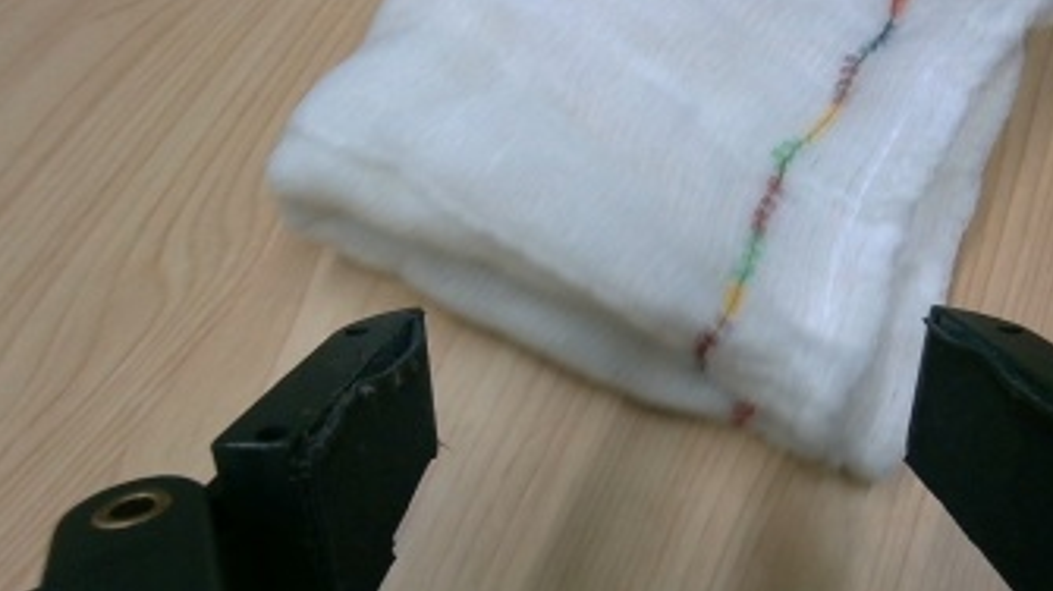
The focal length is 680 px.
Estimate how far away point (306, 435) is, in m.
0.07
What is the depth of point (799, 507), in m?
0.13
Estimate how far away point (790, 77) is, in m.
0.14
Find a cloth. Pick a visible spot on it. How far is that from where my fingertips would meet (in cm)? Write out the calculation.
Where the fingertips would meet: at (659, 338), depth ≈ 10.8 cm
Cloth: at (658, 171), depth ≈ 12.7 cm
Ahead = object depth − fingertip depth = 12.7 − 10.8 = 1.9 cm
Right of the fingertips ≈ 0.1 cm
Down from the fingertips ≈ -3.2 cm
Straight-line distance = √(ahead² + right² + down²) = √(1.9² + 0.1² + (-3.2)²) = 3.7 cm
